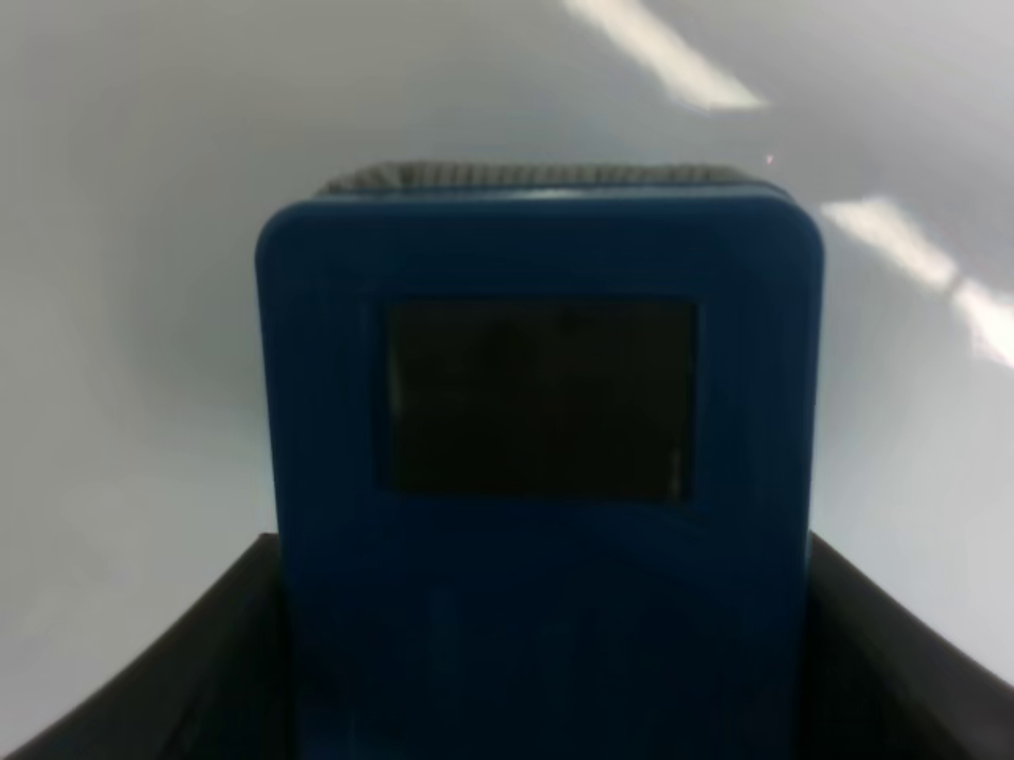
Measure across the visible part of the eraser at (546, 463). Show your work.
Real size ≈ 5.7 cm
Endpoints: (274, 463), (810, 463)
Size in the image = 810 - 274 = 536 px
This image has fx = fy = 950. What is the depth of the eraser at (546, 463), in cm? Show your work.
Depth = focal length × real size / size in the image = 950 × 5.7 / 536 = 10.1 cm
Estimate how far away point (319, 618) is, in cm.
10.8
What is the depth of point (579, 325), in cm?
9.9
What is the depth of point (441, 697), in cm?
10.8
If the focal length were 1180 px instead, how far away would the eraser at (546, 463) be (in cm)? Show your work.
Depth = focal length × real size / size in the image = 1180 × 5.7 / 536 = 12.5 cm
